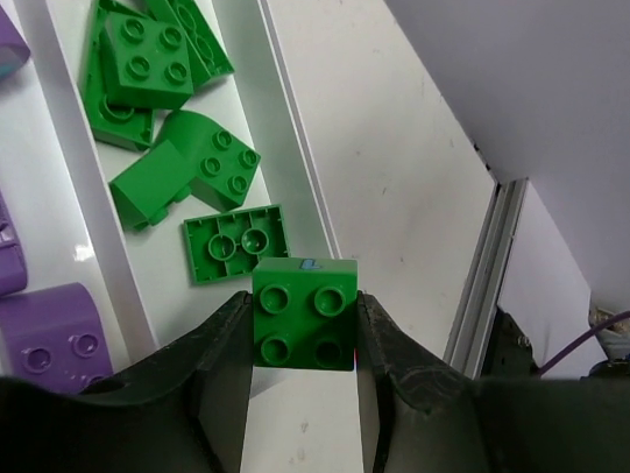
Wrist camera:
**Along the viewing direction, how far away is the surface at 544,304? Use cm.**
52.3

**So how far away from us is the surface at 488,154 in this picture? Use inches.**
21.0

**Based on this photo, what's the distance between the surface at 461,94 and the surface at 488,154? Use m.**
0.084

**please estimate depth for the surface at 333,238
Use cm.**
24.5

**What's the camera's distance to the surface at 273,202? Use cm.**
26.7

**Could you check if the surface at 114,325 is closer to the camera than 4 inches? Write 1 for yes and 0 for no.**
0

